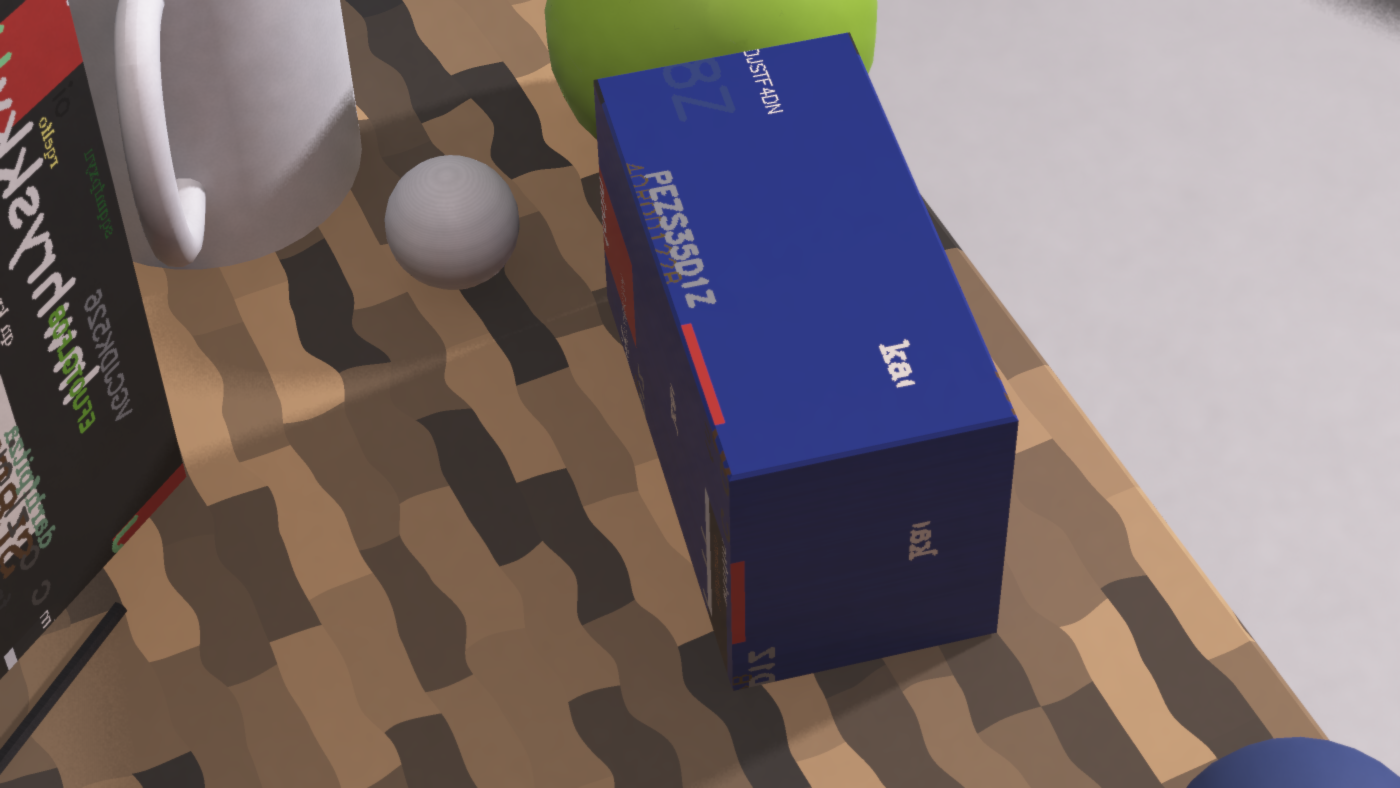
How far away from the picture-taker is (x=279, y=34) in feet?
2.15

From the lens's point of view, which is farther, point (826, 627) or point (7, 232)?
point (826, 627)

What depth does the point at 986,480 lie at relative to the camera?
1.886 ft

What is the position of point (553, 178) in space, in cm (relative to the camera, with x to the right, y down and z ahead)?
(-3.7, -5.5, 71.4)

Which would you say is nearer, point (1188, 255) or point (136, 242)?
point (136, 242)

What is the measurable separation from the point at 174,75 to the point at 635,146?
114 millimetres

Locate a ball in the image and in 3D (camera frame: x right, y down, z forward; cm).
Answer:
(452, 222), at (-5.9, -4.1, 66.5)

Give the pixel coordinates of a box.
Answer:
(803, 360)

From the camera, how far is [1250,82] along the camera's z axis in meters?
2.01

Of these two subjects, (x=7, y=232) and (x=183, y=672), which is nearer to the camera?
(x=7, y=232)

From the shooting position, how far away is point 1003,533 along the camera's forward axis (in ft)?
1.94

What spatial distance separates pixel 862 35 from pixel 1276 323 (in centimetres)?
122.6

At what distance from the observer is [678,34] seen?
2.152 ft

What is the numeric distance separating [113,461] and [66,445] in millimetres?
20

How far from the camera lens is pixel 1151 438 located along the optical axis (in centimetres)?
179.2

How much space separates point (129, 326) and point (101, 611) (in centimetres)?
6.8

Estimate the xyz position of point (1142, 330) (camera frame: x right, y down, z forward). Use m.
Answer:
(0.293, -0.042, 1.853)

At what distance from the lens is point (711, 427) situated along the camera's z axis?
22.16 inches

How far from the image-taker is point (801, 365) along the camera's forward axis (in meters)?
0.57
